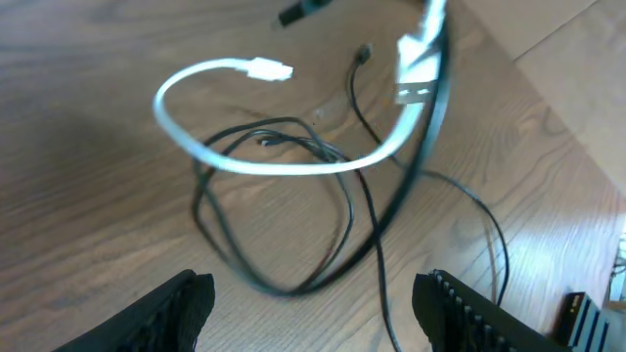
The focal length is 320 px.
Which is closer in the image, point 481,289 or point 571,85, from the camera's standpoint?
point 481,289

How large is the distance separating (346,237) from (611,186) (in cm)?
67.5

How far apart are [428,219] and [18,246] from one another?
410mm

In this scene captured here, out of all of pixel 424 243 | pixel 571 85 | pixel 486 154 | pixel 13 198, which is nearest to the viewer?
pixel 13 198

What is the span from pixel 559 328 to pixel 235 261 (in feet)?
1.501

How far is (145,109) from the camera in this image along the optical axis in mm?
312

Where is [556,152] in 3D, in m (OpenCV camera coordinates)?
(0.475, -0.049, 0.621)

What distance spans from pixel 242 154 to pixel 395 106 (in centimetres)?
25.0

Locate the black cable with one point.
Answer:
(292, 291)

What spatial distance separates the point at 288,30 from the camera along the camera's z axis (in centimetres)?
43.6

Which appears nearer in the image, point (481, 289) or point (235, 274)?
point (235, 274)

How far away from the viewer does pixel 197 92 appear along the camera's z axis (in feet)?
1.124

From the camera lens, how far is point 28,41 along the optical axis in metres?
0.290

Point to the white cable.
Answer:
[279, 168]

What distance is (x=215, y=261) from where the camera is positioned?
28.6 centimetres

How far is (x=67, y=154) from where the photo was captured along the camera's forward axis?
10.59 inches

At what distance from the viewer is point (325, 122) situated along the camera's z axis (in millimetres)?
401

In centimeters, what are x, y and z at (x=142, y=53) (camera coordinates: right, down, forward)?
(-18.3, -13.0, 33.3)

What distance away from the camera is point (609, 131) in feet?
2.074
